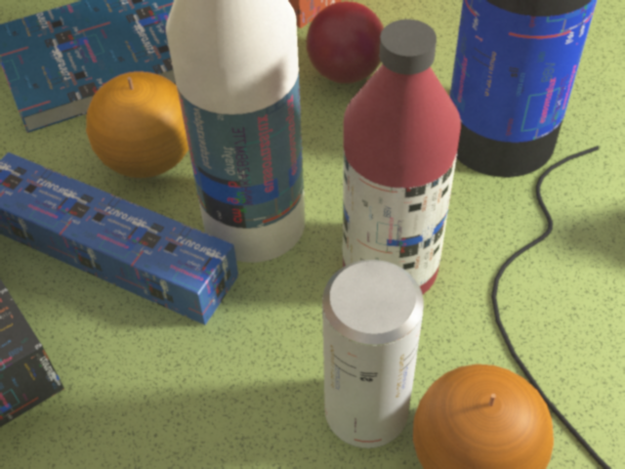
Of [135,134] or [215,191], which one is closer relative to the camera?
[215,191]

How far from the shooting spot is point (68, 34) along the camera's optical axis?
30.55 inches

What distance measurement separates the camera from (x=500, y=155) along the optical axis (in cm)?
67.0

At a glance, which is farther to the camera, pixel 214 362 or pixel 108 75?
pixel 108 75

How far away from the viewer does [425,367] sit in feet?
1.934

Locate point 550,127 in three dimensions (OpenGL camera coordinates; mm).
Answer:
(175, 79, -656)

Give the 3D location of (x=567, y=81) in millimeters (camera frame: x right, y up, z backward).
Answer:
(179, 107, -626)

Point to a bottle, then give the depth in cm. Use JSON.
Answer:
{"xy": [399, 157], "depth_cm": 50.4}

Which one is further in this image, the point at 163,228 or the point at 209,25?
the point at 163,228

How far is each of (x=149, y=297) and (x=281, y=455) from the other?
0.489 feet

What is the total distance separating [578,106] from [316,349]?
0.313m

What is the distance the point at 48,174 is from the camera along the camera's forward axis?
64.9cm

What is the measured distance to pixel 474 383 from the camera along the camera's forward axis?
0.501m

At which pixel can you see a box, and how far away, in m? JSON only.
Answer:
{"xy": [115, 239], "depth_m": 0.611}

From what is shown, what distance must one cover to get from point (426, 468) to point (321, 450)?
0.076m

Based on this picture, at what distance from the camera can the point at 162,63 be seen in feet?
2.461

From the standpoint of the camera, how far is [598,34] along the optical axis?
30.98 inches

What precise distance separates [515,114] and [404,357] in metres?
0.240

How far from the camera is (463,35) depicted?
2.035 ft
